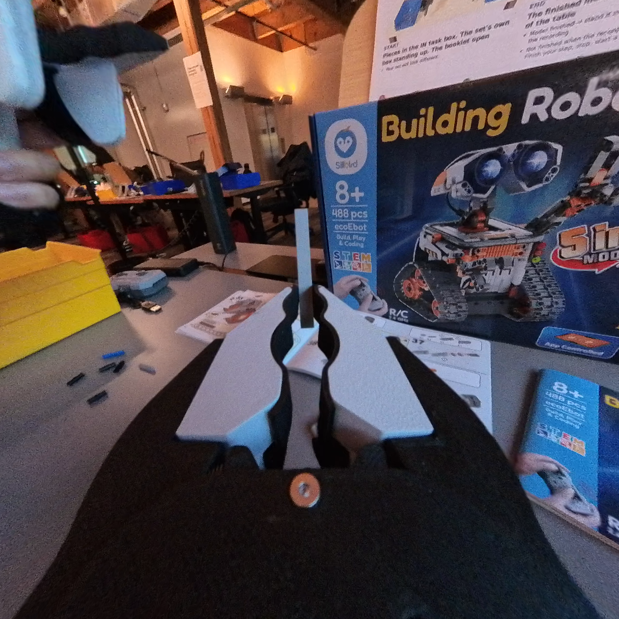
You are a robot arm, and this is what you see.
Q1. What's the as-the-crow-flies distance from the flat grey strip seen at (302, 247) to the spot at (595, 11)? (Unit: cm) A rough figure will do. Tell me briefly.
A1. Straight-line distance, the flat grey strip seen at (302, 247) to the spot at (595, 11): 33 cm.

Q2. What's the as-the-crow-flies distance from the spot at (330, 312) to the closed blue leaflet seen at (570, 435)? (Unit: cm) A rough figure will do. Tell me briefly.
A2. Straight-line distance, the spot at (330, 312) to the closed blue leaflet seen at (570, 435): 20 cm.

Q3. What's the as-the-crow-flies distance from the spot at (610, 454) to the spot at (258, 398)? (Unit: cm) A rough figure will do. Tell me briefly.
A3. Straight-line distance, the spot at (610, 454) to the spot at (258, 398): 24 cm.

